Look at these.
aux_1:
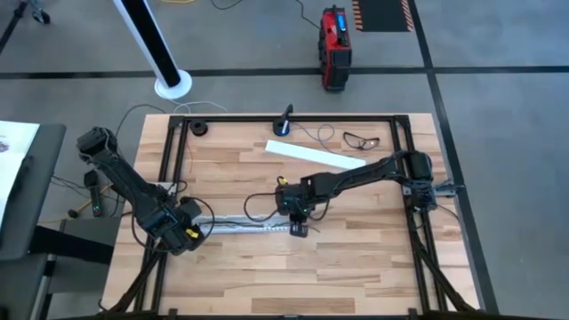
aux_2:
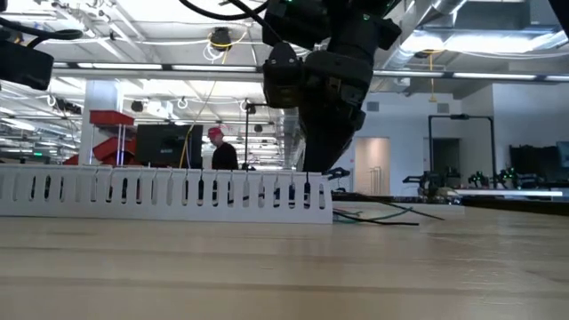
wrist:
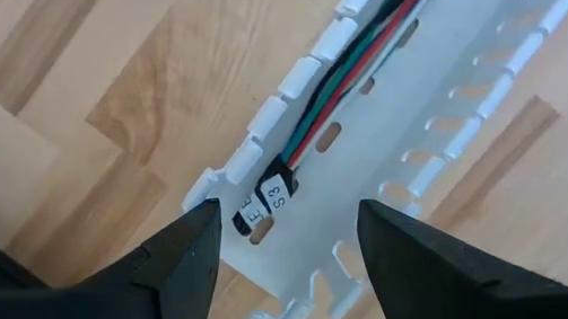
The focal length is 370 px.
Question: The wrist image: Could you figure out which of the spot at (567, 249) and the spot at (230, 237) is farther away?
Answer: The spot at (567, 249)

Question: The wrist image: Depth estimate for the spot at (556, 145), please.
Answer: About 163 millimeters

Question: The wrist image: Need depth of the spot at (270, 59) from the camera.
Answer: About 149 millimeters

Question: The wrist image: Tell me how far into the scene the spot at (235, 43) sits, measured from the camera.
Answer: About 148 millimeters

